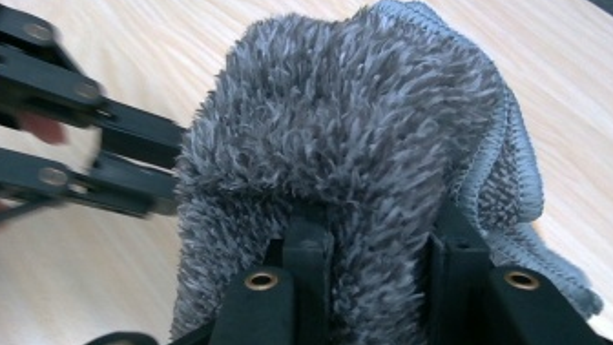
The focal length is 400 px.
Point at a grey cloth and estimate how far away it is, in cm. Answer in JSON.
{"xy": [351, 137], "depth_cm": 8.0}
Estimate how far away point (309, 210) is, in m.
0.087
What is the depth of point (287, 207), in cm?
9.0
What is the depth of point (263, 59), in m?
0.083
